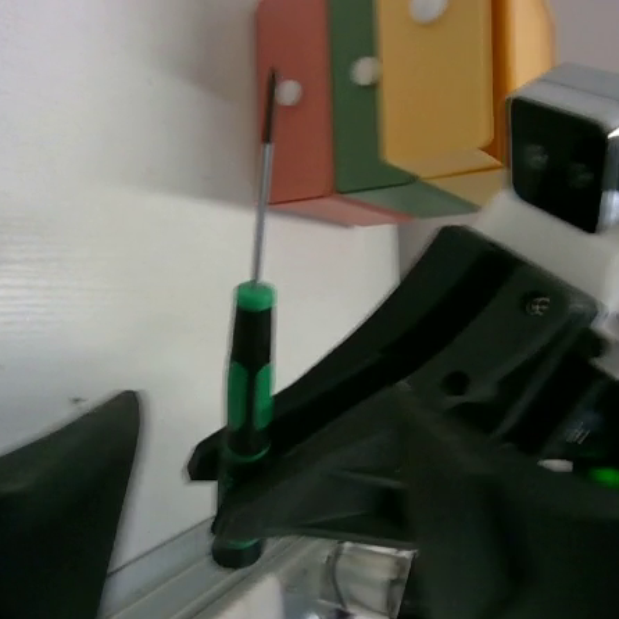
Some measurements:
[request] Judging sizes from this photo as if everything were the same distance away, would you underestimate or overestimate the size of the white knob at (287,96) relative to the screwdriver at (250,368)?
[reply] underestimate
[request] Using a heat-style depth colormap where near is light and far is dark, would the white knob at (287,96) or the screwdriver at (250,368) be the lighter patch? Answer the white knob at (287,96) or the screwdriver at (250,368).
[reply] the screwdriver
